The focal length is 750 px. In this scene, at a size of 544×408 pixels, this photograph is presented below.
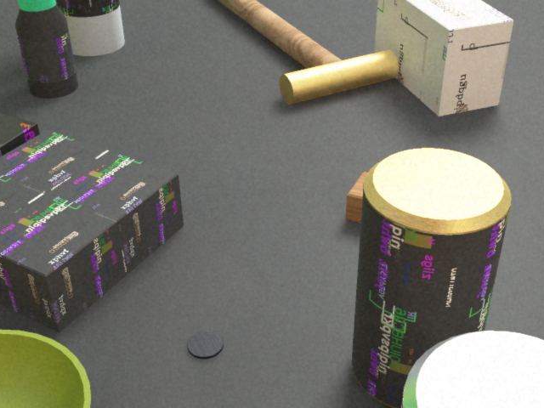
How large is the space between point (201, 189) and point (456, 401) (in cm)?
33.2

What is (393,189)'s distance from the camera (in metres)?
0.328

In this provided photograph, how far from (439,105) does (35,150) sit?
32.8 cm

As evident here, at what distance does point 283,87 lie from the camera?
0.656m

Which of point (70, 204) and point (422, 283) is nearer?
point (422, 283)

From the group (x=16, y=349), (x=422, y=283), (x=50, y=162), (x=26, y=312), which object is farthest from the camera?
(x=50, y=162)

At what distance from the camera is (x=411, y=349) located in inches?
13.80

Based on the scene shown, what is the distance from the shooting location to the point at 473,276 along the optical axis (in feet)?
1.072

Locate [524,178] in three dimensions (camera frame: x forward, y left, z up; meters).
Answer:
(0.555, -0.190, 0.019)

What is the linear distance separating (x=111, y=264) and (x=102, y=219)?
29 millimetres

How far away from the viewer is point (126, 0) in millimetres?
873

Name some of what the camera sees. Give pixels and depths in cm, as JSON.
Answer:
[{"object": "coin", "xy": [205, 344], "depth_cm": 41.9}, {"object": "can", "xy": [423, 261], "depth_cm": 31.9}, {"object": "box", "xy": [53, 225], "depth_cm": 44.3}, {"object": "hammer", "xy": [314, 56], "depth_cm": 68.7}]

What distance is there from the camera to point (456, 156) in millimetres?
350

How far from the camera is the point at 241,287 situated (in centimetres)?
46.0

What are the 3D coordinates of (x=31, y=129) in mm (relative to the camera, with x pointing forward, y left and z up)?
(588, 187, 58)

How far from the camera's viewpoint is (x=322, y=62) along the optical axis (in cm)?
67.6

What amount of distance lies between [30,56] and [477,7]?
1.264 ft

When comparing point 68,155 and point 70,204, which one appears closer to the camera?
point 70,204
